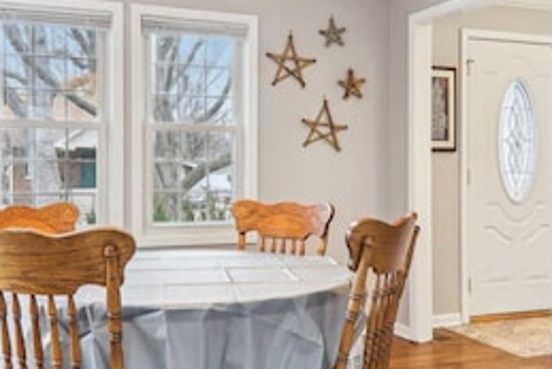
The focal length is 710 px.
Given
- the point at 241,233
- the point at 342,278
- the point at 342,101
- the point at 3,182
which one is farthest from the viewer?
the point at 342,101

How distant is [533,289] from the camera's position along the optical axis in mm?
5595

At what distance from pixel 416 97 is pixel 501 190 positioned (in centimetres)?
123

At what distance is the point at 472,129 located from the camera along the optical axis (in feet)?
17.6

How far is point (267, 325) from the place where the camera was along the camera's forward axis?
2.00 meters

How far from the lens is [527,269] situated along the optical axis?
5.57 m

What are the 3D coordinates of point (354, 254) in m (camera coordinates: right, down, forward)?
(0.22, 0.20, 2.00)

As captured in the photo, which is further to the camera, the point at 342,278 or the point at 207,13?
the point at 207,13

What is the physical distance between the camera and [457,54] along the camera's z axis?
5320 millimetres

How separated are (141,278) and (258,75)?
2513 millimetres

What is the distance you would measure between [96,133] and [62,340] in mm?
2548

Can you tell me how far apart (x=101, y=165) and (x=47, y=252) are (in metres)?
2.64

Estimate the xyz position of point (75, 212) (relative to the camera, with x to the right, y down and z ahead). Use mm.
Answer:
(-924, 129, 3278)

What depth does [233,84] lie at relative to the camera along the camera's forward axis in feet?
15.2

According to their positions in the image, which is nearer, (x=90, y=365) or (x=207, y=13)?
(x=90, y=365)

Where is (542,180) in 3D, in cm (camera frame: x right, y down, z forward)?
(210, -3, 560)

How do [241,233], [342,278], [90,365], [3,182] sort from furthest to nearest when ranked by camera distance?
[3,182]
[241,233]
[342,278]
[90,365]

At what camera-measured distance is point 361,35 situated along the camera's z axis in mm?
4943

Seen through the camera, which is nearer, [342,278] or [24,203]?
[342,278]

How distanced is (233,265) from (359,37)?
109 inches

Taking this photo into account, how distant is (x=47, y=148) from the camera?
13.8 ft

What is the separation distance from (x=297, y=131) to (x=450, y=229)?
144cm

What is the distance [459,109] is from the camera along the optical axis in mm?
5296
